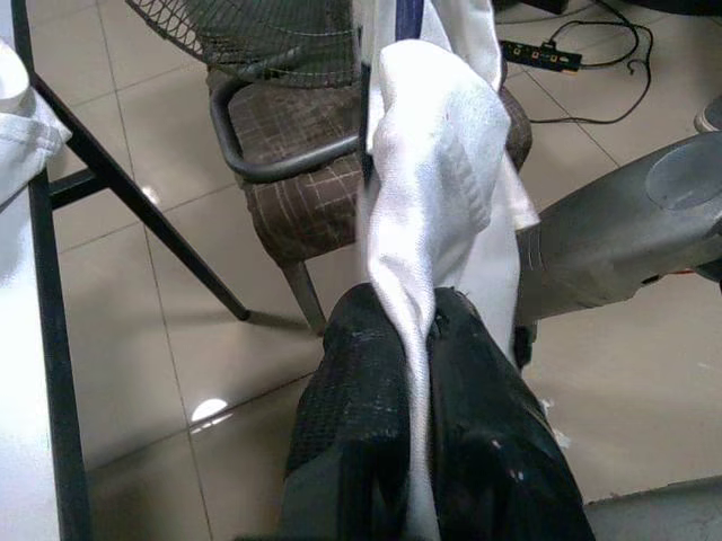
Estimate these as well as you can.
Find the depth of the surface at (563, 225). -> Estimated at 37.9 cm.
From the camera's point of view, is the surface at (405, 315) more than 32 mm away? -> yes
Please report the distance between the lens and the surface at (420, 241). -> Roughly 7.7 cm from the viewpoint.
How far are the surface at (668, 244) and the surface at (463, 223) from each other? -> About 28.6 cm apart.
